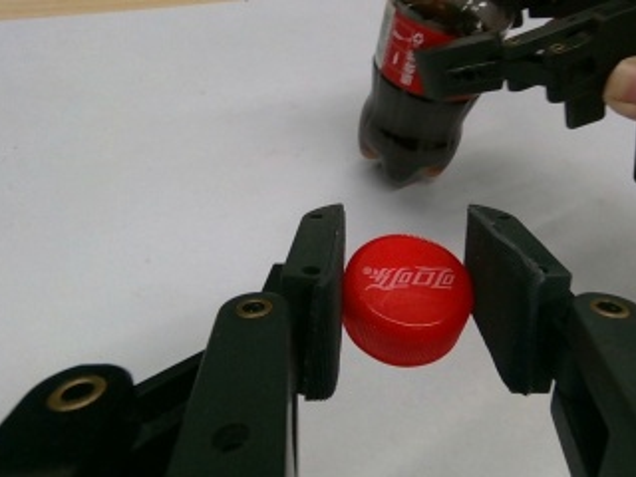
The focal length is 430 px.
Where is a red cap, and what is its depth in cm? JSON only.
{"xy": [406, 277], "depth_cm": 9.7}
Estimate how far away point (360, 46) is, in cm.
36.6
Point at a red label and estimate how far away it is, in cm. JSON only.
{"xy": [408, 34], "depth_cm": 19.7}
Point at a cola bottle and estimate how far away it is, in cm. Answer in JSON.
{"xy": [412, 124], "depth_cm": 22.9}
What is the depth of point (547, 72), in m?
0.167
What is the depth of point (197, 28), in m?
0.329
